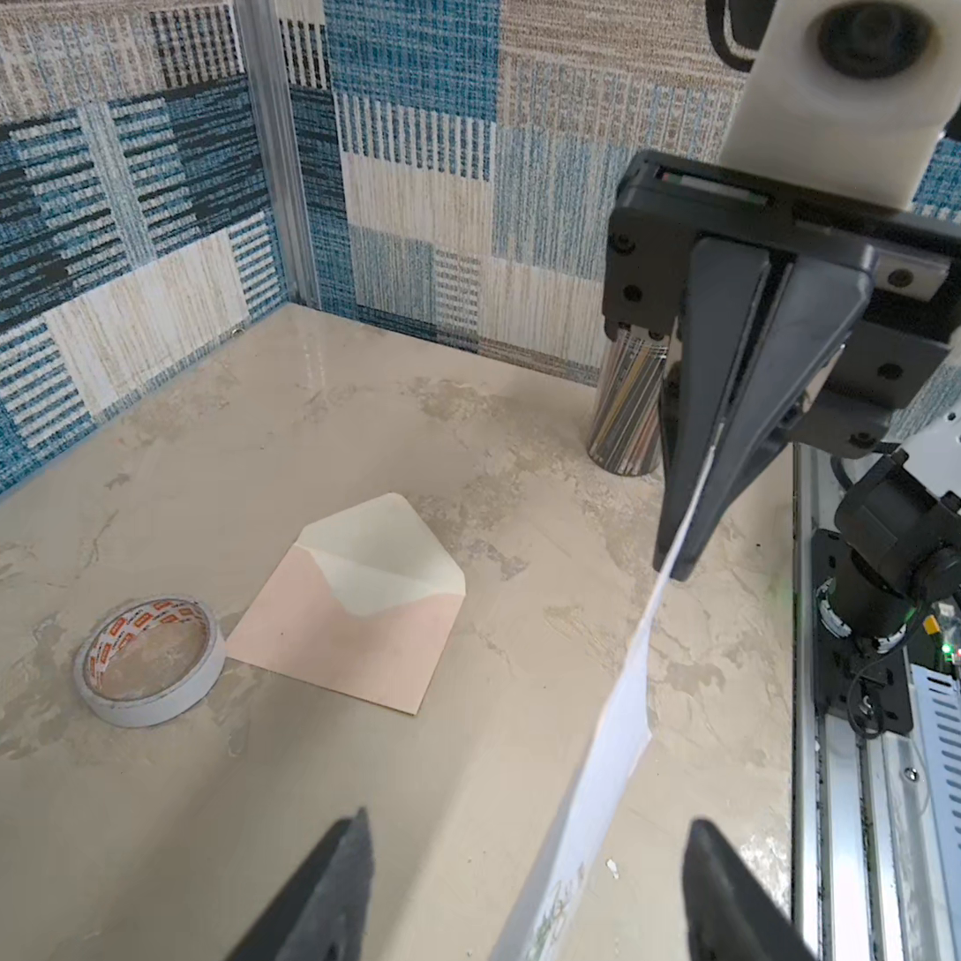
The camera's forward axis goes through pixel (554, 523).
Q: Compute the position of the envelope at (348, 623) relative to the camera in mm. Axis convention: x right, y up, z backward.
A: (-142, -85, -482)
Q: Please provide the camera-relative position of the tape roll as an (x, y, z) triple in mm, using the convention x right, y up, z backward.
A: (-254, -109, -444)
